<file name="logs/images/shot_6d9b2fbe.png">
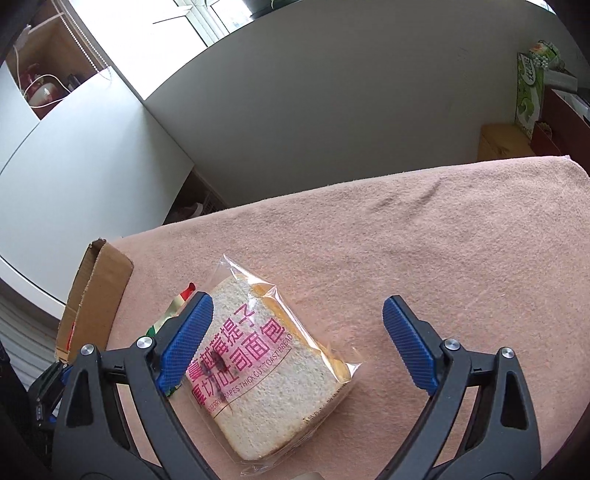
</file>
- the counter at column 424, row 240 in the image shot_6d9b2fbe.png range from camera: 13.0 cm
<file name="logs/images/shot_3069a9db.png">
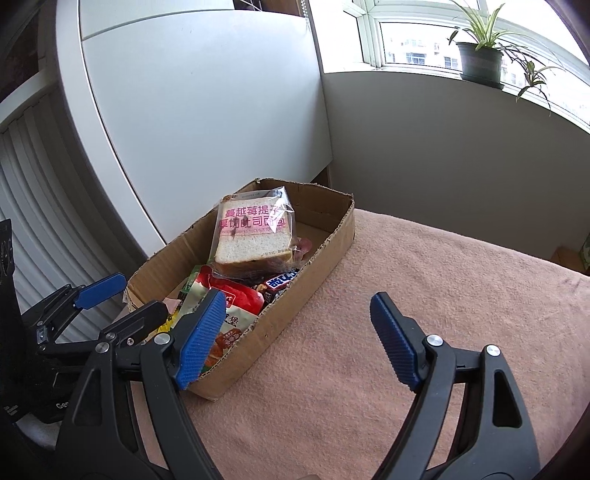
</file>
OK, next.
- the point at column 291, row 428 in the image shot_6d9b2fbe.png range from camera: 7.6 cm
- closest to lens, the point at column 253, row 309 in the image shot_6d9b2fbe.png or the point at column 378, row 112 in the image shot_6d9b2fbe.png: the point at column 253, row 309 in the image shot_6d9b2fbe.png
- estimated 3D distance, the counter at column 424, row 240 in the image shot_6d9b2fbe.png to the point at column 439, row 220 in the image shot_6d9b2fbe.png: 2.0 cm
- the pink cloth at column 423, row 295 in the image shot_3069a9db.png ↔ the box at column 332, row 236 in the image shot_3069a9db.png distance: 11.9 cm
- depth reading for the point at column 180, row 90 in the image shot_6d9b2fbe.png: 49.9 cm
